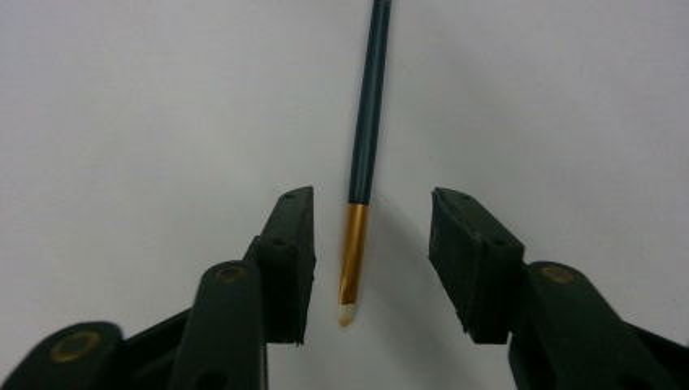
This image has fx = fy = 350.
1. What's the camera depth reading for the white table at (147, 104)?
13 centimetres
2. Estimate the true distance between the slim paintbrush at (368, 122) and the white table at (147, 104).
8 centimetres
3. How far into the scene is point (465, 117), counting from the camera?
13 centimetres
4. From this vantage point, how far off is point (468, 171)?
13 centimetres
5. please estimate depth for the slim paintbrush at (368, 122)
12 centimetres
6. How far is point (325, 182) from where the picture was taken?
13 centimetres
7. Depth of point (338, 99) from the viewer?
13 centimetres
